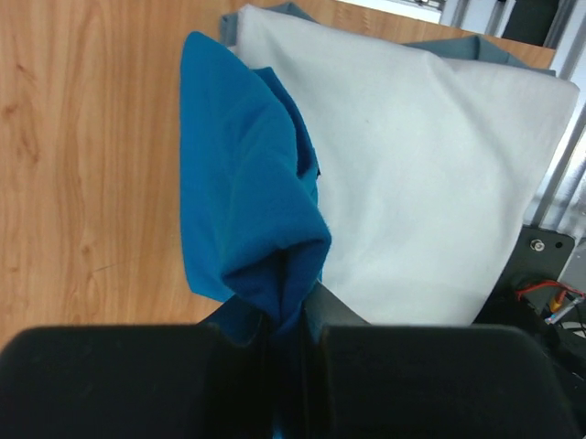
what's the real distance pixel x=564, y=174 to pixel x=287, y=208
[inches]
approx. 12.6 in
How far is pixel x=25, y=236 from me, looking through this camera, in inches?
approx. 13.8 in
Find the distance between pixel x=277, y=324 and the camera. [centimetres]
approx. 8.9 cm
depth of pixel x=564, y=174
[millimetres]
approx. 307 mm
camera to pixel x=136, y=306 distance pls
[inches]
approx. 14.5 in
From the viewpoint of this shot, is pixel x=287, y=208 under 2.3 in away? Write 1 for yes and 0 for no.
0
